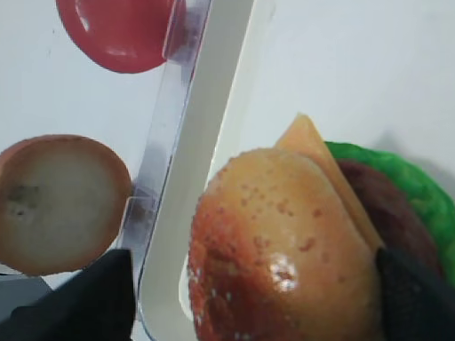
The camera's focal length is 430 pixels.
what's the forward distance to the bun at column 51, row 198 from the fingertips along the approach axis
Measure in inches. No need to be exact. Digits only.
6
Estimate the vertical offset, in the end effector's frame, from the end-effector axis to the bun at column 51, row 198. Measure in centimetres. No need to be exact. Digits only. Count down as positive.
4
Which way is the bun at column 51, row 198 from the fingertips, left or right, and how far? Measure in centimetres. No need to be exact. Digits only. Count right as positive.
-13
